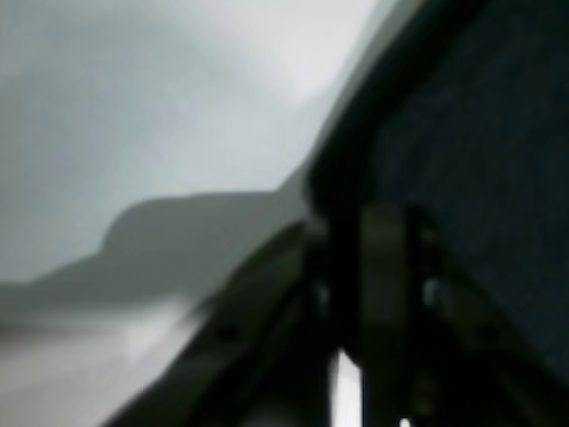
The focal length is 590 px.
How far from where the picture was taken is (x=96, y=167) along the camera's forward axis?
0.108 metres

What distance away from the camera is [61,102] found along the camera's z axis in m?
0.105

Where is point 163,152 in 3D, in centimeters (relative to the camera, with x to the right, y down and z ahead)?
(-2.1, -1.1, 11.3)

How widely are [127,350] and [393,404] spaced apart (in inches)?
1.98

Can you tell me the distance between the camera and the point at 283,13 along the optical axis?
0.394 feet

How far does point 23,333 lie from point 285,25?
0.243 ft

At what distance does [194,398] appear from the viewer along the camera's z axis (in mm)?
71

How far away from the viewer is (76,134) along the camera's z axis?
0.350 ft

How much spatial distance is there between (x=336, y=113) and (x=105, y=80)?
4.5cm

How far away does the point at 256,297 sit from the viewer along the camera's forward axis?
9.1 centimetres

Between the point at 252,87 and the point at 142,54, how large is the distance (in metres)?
0.021

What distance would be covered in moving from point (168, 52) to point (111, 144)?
0.019 meters

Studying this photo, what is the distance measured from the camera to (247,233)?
0.121 meters

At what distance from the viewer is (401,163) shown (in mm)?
124

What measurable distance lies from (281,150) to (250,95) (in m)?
0.012

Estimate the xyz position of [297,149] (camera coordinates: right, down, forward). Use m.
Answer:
(0.003, -0.013, 0.124)

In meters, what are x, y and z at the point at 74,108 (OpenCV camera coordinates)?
(-0.034, -0.017, 0.106)

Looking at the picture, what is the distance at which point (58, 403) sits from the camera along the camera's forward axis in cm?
10.9
